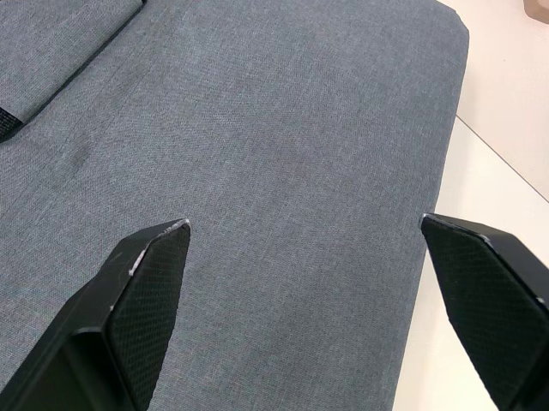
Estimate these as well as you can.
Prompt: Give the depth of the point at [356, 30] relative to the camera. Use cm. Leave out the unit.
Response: 26.9

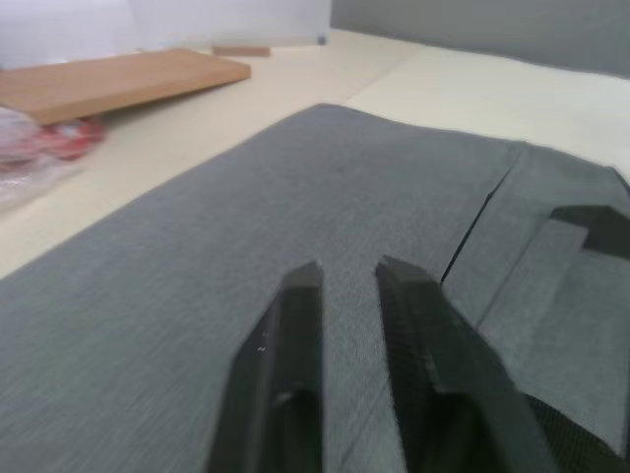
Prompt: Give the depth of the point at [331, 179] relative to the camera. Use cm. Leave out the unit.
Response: 25.2

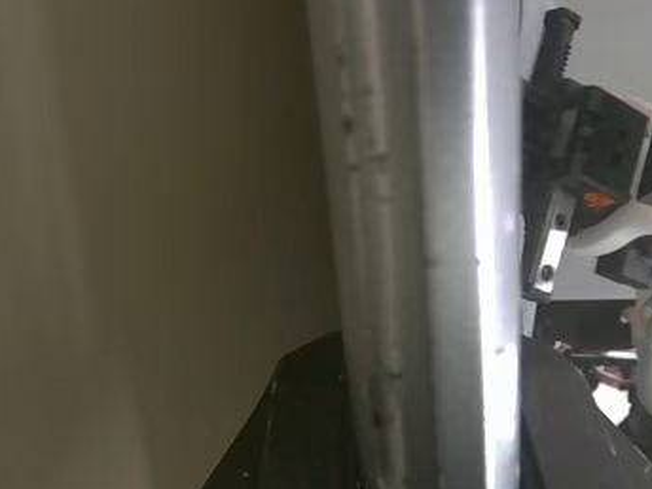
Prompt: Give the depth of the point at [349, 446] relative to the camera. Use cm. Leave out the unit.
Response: 6.8

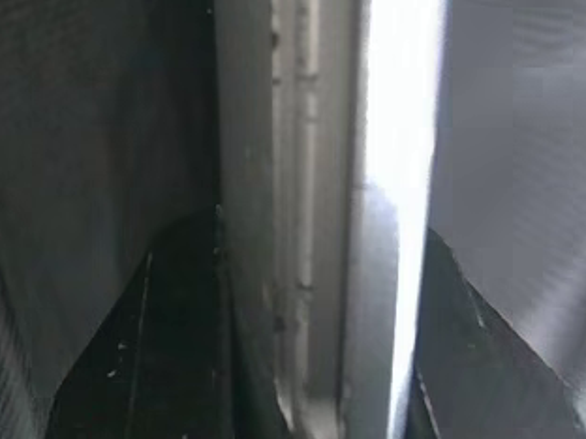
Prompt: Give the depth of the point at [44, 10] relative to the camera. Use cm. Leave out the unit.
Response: 7.5

